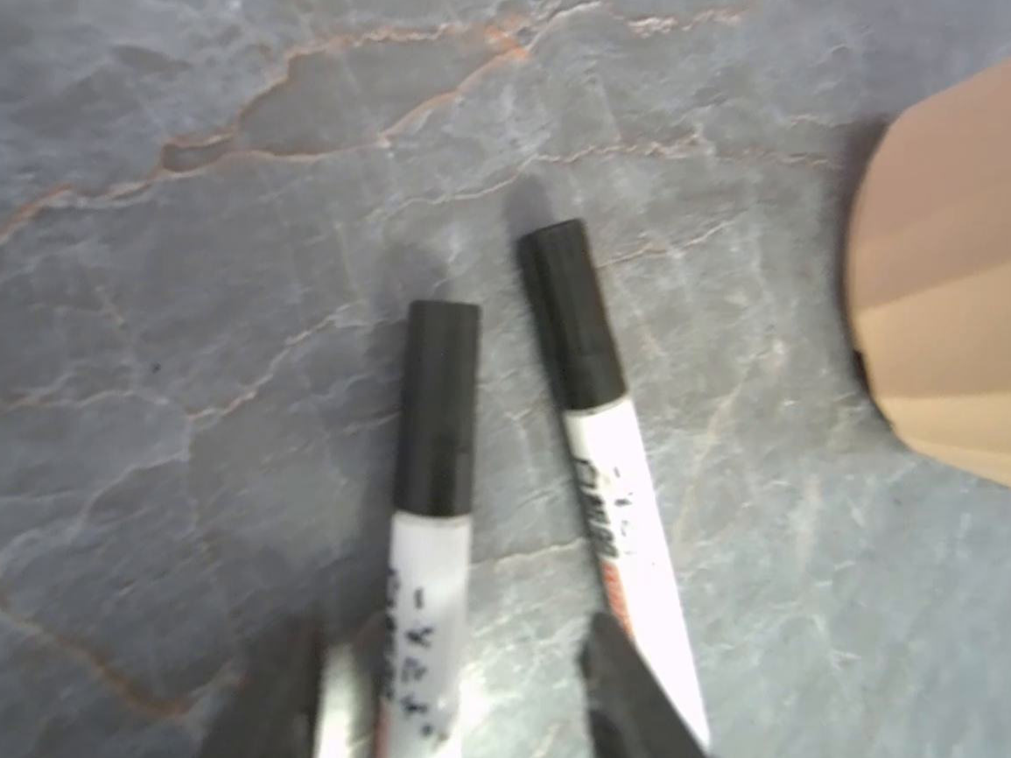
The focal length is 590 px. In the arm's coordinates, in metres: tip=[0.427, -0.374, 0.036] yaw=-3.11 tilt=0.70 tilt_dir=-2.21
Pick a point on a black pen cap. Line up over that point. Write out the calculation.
Black pen cap: at (441, 350)
Going straight down, the gripper lands at: (420, 648)
Offset right in the image ≈ 0.004 m
Offset up in the image ≈ 0.046 m
Image right, in the arm's axes = (cos(yaw), sin(yaw)) = (cos(-3.11), sin(-3.11)) = (-1.000, -0.032)
Image up, in the arm's axes = (-sin(yaw), cos(yaw)) = (0.032, -1.000)
Move = offset right × image right + offset up × image up = 0.004 × (-1.000, -0.032) + 0.046 × (0.032, -1.000) = (-0.003, -0.046) m
New position = tip + move = (0.427, -0.374) + (-0.003, -0.046) = (0.424, -0.420) m
Distance to move = √((-0.003)² + (-0.046)²) = 0.046 m
Lined up before the move (within 0.02 m)? 0.046 ≥ 0.02, so no
